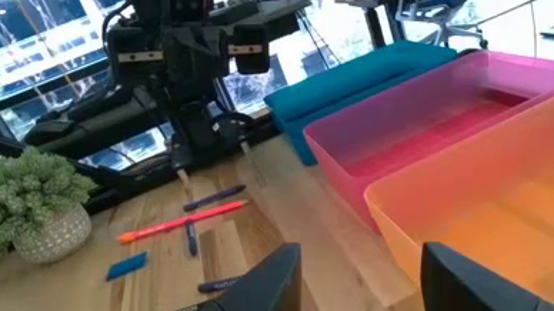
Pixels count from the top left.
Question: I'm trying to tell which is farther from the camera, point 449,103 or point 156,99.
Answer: Point 156,99.

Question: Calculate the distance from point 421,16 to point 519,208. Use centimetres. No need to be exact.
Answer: ~342 cm.

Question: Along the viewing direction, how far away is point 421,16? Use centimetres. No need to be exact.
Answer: ~348 cm.

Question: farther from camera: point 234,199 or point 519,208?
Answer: Point 234,199.

